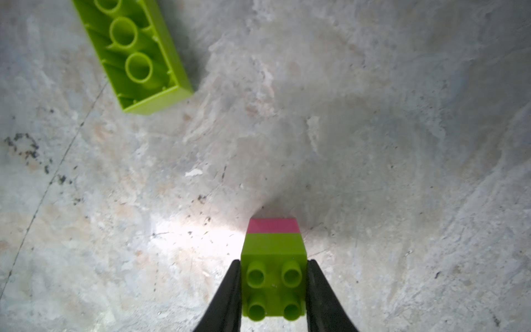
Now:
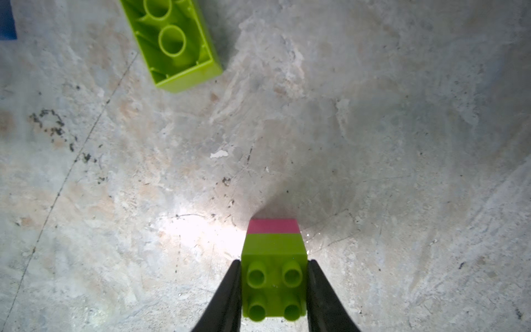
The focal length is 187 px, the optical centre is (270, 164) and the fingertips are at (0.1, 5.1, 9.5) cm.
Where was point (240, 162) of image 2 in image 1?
[215, 180]
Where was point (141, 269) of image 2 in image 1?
[120, 289]
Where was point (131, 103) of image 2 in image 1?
[105, 125]
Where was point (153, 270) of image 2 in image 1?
[132, 289]
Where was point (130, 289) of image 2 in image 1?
[109, 309]
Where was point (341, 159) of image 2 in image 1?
[314, 174]
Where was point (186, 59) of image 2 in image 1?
[155, 84]
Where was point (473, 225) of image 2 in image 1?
[446, 234]
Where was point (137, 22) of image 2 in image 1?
[105, 50]
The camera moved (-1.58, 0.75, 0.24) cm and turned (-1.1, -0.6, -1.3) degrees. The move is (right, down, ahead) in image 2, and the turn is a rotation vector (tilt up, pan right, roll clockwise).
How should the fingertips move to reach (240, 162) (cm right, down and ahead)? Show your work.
Match in image 1: (215, 180)
Lens distortion: small
Corrected for the turn = (215, 180) rotated by (1.1, 0.6, 1.3) degrees = (217, 175)
Parallax in x = 217 - 240 = -23 px
Pixels from centre = 217 - 270 = -53 px
Depth = (focal length * move right - pixels from centre * move ahead) / parallax = (187 * (-1.58) - (-53) * 0.24) / (-23) = (-295.46 - (-12.72)) / (-23) = -282.74 / (-23) = 12.3 cm
Right of the camera = (x - centre x) * depth / focal length = (240 - 270) * 12.3 / 187 = -2.0 cm
Down from the camera = (y - centre y) * depth / focal length = (162 - 164) * 12.3 / 187 = -0.1 cm
From the fingertips = (right, down, depth) - fingertips = (-2.0, -0.1, 12.3) - (0.1, 5.1, 9.5) = (-2.1, -5.2, 2.8) cm
Would closing now pinch that exact spot? no
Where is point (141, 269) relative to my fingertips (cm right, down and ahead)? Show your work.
Match in image 1: (120, 289)
Lens distortion: small
Corrected for the turn = (120, 289) rotated by (1.1, 0.6, 1.3) degrees = (122, 280)
Parallax in x = 122 - 141 = -19 px
Pixels from centre = 122 - 270 = -148 px
Depth = (focal length * move right - pixels from centre * move ahead) / parallax = (187 * (-1.58) - (-148) * 0.24) / (-19) = (-295.46 - (-35.52)) / (-19) = -259.94 / (-19) = 13.7 cm
Right of the camera ~ -9.5 cm
Down from the camera ~ 7.2 cm
From the fingertips = (right, down, depth) - fingertips = (-9.5, 7.2, 13.7) - (0.1, 5.1, 9.5) = (-9.6, 2.1, 4.2) cm
Would closing now pinch that exact spot? no
